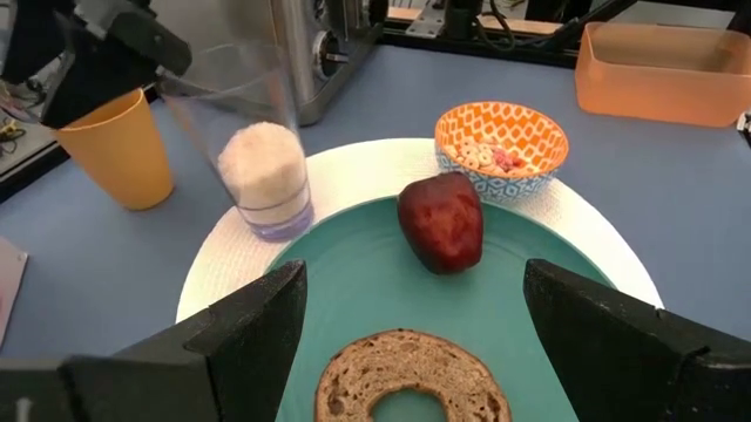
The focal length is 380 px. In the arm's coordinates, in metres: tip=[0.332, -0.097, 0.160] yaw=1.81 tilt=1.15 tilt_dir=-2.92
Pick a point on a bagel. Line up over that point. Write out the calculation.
Bagel: at (410, 374)
Where the gripper would land: below the picture
Error right in the picture ≈ 0.013 m
Error up in the picture ≈ 0.031 m
Picture right, in the arm's axes = (cos(yaw), sin(yaw)) = (cos(1.81), sin(1.81)) = (-0.237, 0.972)
Picture up, in the arm's axes = (-sin(yaw), cos(yaw)) = (-0.972, -0.237)
Move = error right × picture right + error up × picture up = 0.013 × (-0.237, 0.972) + 0.031 × (-0.972, -0.237) = (-0.033, 0.005) m
Target = tip + move = (0.332, -0.097) + (-0.033, 0.005) = (0.299, -0.092) m
Length of the move = √((-0.033)² + 0.005²) = 0.033 m
Lined up already (within 0.02 m)? 0.033 ≥ 0.02, so no
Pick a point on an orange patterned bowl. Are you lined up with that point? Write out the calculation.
Orange patterned bowl: at (500, 145)
Where the gripper would land: below the picture
Error right in the picture ≈ 0.126 m
Error up in the picture ≈ 0.280 m
Picture right, in the arm's axes = (cos(yaw), sin(yaw)) = (cos(1.81), sin(1.81)) = (-0.237, 0.972)
Picture up, in the arm's axes = (-sin(yaw), cos(yaw)) = (-0.972, -0.237)
Move = error right × picture right + error up × picture up = 0.126 × (-0.237, 0.972) + 0.280 × (-0.972, -0.237) = (-0.302, 0.056) m
Target = tip + move = (0.332, -0.097) + (-0.302, 0.056) = (0.030, -0.041) m
Length of the move = √((-0.302)² + 0.056²) = 0.307 m
Lined up (within 0.02 m)? 0.307 ≥ 0.02, so no
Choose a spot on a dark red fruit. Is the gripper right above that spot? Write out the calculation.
Dark red fruit: at (442, 220)
Where the gripper would land: below the picture
Error right in the picture ≈ 0.038 m
Error up in the picture ≈ 0.121 m
Picture right, in the arm's axes = (cos(yaw), sin(yaw)) = (cos(1.81), sin(1.81)) = (-0.237, 0.972)
Picture up, in the arm's axes = (-sin(yaw), cos(yaw)) = (-0.972, -0.237)
Move = error right × picture right + error up × picture up = 0.038 × (-0.237, 0.972) + 0.121 × (-0.972, -0.237) = (-0.127, 0.008) m
Target = tip + move = (0.332, -0.097) + (-0.127, 0.008) = (0.205, -0.089) m
Length of the move = √((-0.127)² + 0.008²) = 0.127 m
Lined up (within 0.02 m)? 0.127 ≥ 0.02, so no
